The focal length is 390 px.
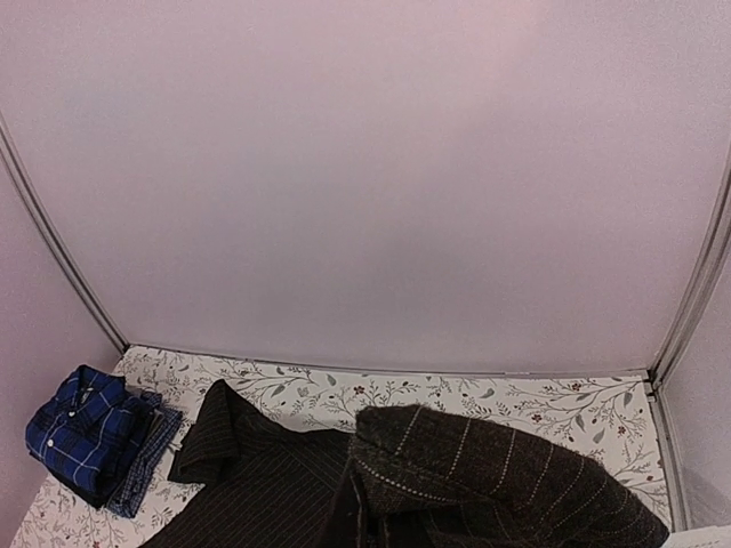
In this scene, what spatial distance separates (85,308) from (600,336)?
1.08 meters

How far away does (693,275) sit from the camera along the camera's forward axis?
16.97 inches

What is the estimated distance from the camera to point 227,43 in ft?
1.27

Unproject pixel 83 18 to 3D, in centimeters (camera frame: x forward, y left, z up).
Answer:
(37.7, 41.3, 36.9)

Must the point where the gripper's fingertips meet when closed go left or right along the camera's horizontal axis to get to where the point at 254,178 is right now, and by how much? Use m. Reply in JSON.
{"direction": "left", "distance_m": 0.154}

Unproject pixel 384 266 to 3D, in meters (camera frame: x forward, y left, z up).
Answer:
(0.543, -0.023, 0.007)

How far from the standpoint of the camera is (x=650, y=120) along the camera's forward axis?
0.34m

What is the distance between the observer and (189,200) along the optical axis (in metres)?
0.55

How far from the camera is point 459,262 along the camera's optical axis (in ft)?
1.68

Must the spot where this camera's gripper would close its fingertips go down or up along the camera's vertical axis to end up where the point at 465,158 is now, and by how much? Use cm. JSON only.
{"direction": "up", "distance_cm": 18.3}

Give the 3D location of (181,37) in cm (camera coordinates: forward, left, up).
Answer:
(38.8, 23.3, 29.4)

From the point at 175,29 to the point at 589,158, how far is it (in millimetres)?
527

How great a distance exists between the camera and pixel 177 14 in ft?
1.21

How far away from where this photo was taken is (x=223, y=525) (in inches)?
18.30

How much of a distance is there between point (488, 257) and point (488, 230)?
0.04 metres

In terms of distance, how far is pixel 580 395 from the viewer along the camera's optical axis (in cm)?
54.6

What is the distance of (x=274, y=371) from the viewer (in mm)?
712

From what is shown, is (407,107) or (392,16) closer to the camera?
(392,16)

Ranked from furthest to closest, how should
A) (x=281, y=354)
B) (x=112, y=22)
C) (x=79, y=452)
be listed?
(x=281, y=354) → (x=79, y=452) → (x=112, y=22)

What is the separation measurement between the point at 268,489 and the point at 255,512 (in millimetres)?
43

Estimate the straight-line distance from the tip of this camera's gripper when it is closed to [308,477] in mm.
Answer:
507

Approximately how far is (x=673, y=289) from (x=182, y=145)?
0.75 metres

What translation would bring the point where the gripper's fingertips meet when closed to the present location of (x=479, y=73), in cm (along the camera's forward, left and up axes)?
(26.8, -11.6, 26.0)

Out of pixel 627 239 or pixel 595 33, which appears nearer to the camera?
pixel 595 33

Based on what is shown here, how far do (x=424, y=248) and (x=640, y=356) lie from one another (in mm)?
434

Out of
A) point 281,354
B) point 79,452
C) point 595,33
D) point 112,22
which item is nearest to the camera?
point 595,33
